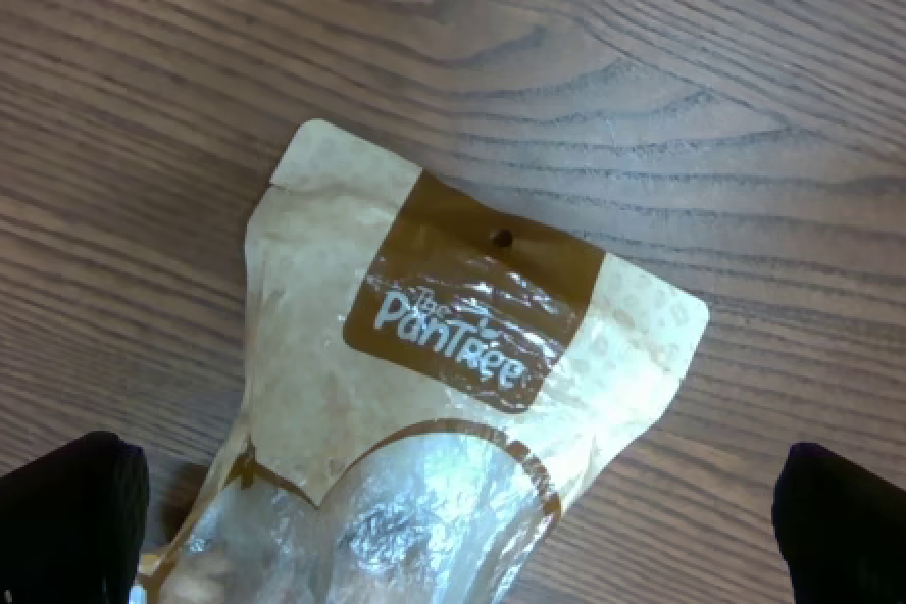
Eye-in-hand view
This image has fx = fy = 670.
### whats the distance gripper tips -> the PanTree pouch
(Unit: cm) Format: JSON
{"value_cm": 12.2}

